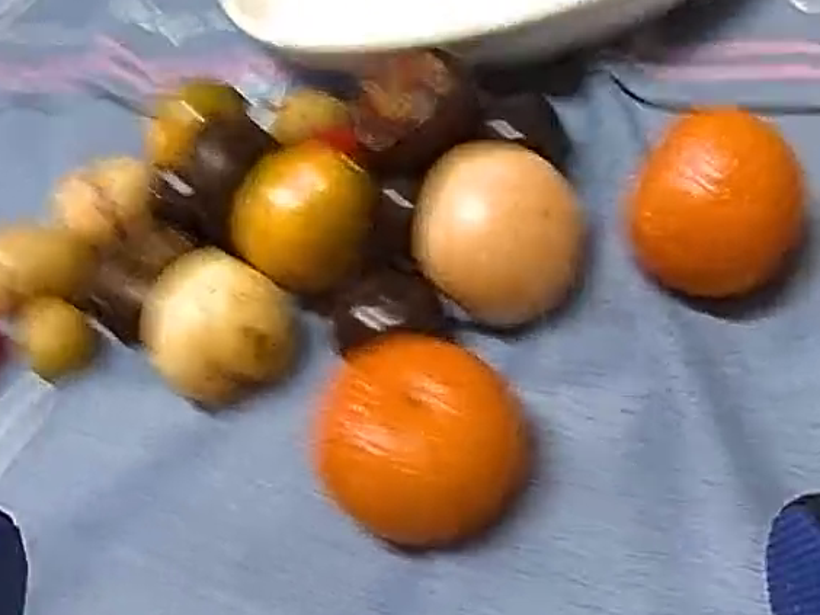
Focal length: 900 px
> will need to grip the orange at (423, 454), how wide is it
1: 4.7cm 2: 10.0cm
1
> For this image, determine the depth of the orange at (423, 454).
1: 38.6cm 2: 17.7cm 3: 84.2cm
2
